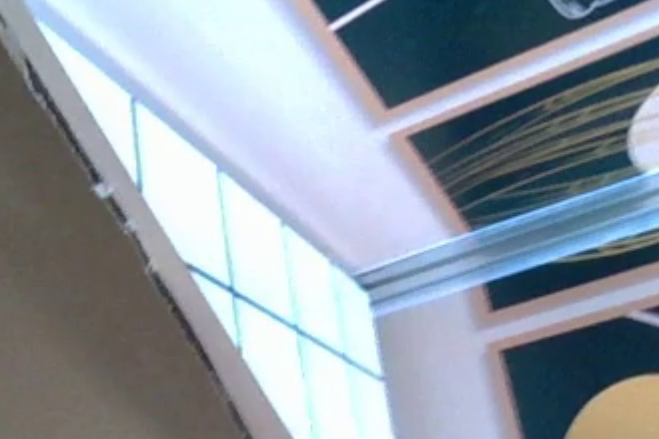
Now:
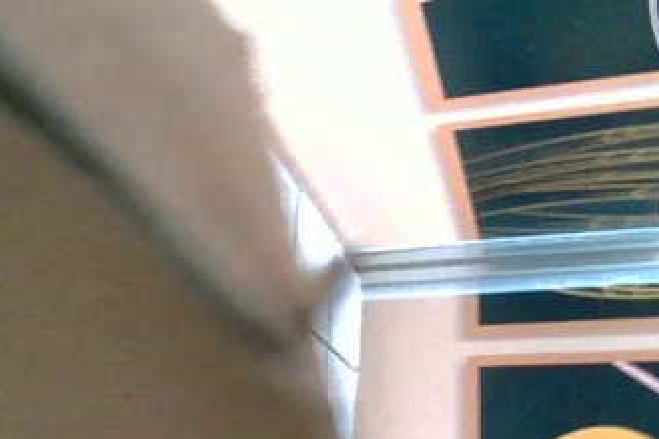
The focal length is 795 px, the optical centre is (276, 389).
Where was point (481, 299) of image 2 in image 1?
[488, 287]
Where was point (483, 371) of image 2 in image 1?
[506, 354]
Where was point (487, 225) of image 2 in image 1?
[473, 216]
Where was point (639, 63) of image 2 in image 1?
[550, 31]
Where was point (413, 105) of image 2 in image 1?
[359, 123]
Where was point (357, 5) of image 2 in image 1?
[279, 48]
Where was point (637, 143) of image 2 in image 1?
[580, 103]
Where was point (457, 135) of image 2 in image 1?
[411, 139]
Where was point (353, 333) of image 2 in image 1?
[370, 346]
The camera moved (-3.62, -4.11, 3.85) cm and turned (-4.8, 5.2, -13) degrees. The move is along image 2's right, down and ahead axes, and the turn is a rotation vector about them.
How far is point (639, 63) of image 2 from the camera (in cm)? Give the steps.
Match in image 1: (550, 31)
Lens distortion: small
Corrected for the turn = (550, 31) rotated by (4.8, -5.2, 13) degrees = (561, 26)
Shift in x = 561 - 639 = -78 px
Pixels from centre = 561 - 276 = 285 px
Depth = (focal length · move right - pixels from centre · move ahead) / shift = (795 · (-3.62) - 285 · 3.85) / (-78) = (-2877.9 - 1097.25) / (-78) = -3975.15 / (-78) = 51.0 cm
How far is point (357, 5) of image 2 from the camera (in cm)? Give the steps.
Match in image 1: (279, 48)
Lens distortion: small
Corrected for the turn = (279, 48) rotated by (4.8, -5.2, 13) degrees = (294, -32)
Shift in x = 294 - 357 = -63 px
Pixels from centre = 294 - 276 = 18 px
Depth = (focal length · move right - pixels from centre · move ahead) / shift = (795 · (-3.62) - 18 · 3.85) / (-63) = (-2877.9 - 69.3) / (-63) = -2947.2 / (-63) = 46.8 cm
